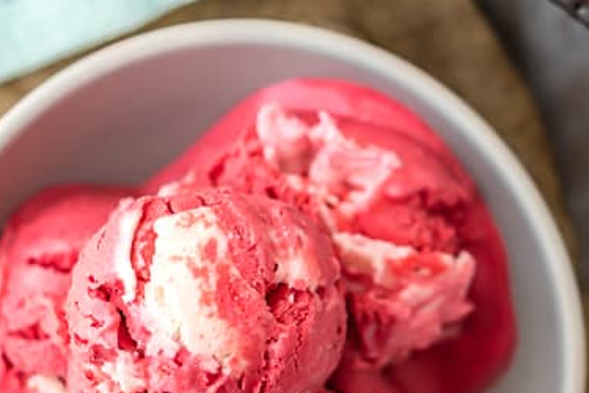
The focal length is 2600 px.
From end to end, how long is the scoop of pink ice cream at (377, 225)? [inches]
3.0 inches

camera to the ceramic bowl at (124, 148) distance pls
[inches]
22.6 inches

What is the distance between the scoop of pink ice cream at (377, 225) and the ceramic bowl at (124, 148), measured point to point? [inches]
2.7 inches

